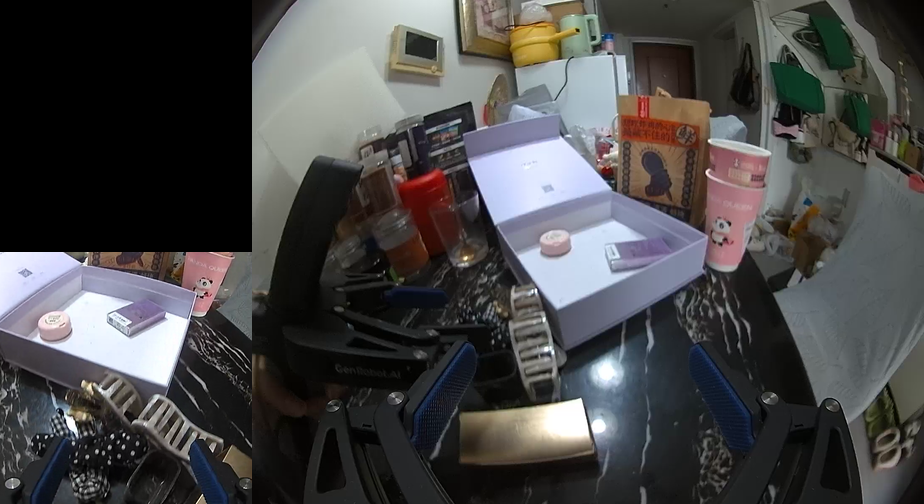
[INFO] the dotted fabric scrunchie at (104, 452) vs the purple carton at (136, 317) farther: the purple carton
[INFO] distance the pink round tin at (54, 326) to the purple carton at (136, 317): 4.9 in
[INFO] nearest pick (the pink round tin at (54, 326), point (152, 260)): the pink round tin at (54, 326)
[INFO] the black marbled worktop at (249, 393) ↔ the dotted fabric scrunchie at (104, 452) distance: 8.9 in
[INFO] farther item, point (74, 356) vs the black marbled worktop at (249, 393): the black marbled worktop at (249, 393)
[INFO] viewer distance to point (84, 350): 11.2 in
